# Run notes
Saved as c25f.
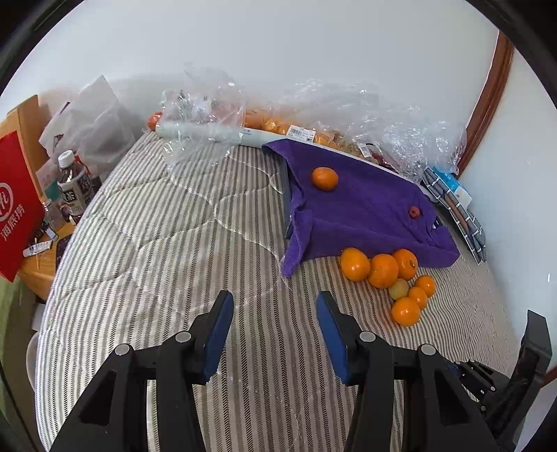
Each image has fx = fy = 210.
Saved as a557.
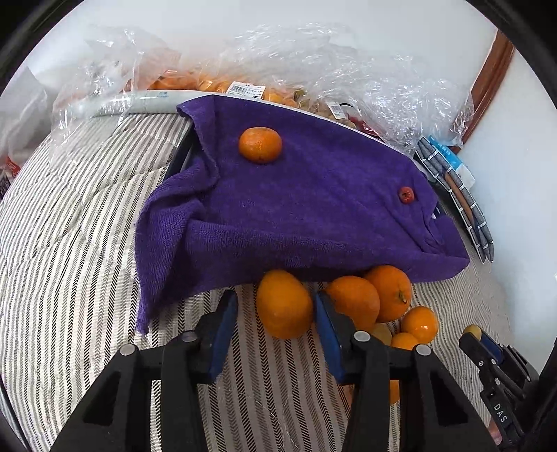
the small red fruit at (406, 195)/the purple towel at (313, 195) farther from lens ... The small red fruit
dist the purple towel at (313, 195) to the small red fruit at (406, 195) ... 0.15 m
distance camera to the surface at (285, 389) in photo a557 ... 0.10 m
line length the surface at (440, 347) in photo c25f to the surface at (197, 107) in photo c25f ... 0.50 m
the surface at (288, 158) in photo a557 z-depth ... 0.22 m
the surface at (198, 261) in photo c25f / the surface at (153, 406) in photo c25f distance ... 0.14 m
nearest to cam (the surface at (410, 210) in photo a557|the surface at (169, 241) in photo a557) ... The surface at (169, 241) in photo a557
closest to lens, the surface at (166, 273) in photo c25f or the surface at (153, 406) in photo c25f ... The surface at (153, 406) in photo c25f
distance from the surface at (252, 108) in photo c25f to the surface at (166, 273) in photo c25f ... 0.41 m
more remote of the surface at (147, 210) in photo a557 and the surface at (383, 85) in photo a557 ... The surface at (383, 85) in photo a557
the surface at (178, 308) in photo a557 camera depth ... 0.11 m
